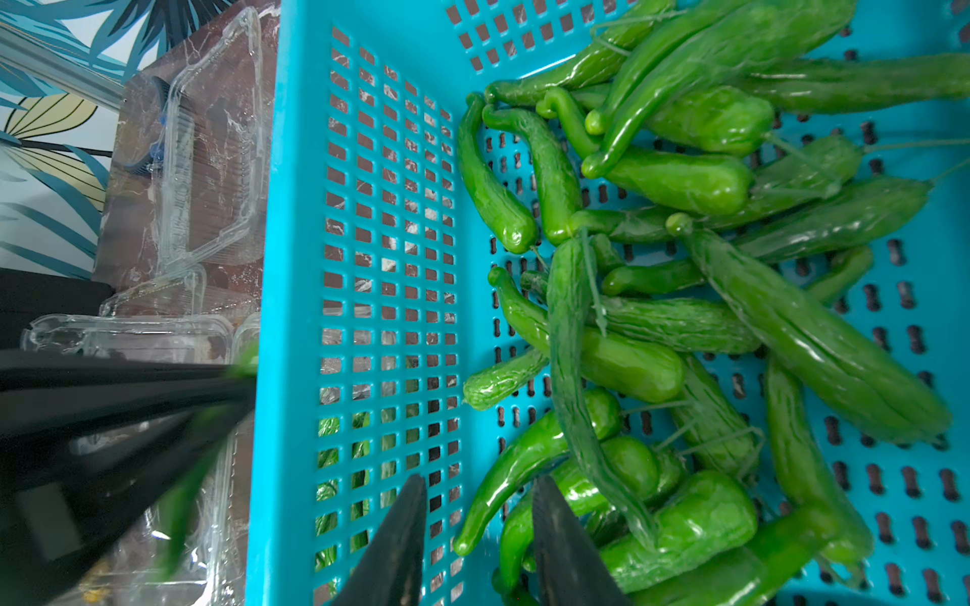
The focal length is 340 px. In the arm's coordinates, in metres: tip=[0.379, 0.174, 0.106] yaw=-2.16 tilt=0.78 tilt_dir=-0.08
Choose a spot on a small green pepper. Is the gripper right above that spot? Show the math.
Small green pepper: at (860, 382)
Spot straight below the gripper: (544, 446)
Error right in the picture: about 0.105 m
Error up in the picture: about 0.028 m
Picture right, in the arm's axes = (cos(yaw), sin(yaw)) = (cos(-2.16), sin(-2.16)) = (-0.556, -0.831)
Picture up, in the arm's axes = (-sin(yaw), cos(yaw)) = (0.831, -0.556)
Move = error right * picture right + error up * picture up = 0.105 * (-0.556, -0.831) + 0.028 * (0.831, -0.556) = (-0.035, -0.103) m
Target = tip + move = (0.379, 0.174) + (-0.035, -0.103) = (0.344, 0.071) m
Distance to move = sqrt((-0.035)^2 + (-0.103)^2) = 0.109 m
Lined up (within 0.02 m)? 0.109 >= 0.02, so no
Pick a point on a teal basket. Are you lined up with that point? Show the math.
Teal basket: at (382, 158)
Spot straight below the gripper: (544, 446)
Error right in the picture: about -0.065 m
Error up in the picture: about 0.128 m
Picture right, in the arm's axes = (cos(yaw), sin(yaw)) = (cos(-2.16), sin(-2.16)) = (-0.556, -0.831)
Picture up, in the arm's axes = (-sin(yaw), cos(yaw)) = (0.831, -0.556)
Move = error right * picture right + error up * picture up = -0.065 * (-0.556, -0.831) + 0.128 * (0.831, -0.556) = (0.143, -0.017) m
Target = tip + move = (0.379, 0.174) + (0.143, -0.017) = (0.522, 0.157) m
Distance to move = sqrt(0.143^2 + (-0.017)^2) = 0.144 m
Lined up (within 0.02 m)? 0.144 >= 0.02, so no
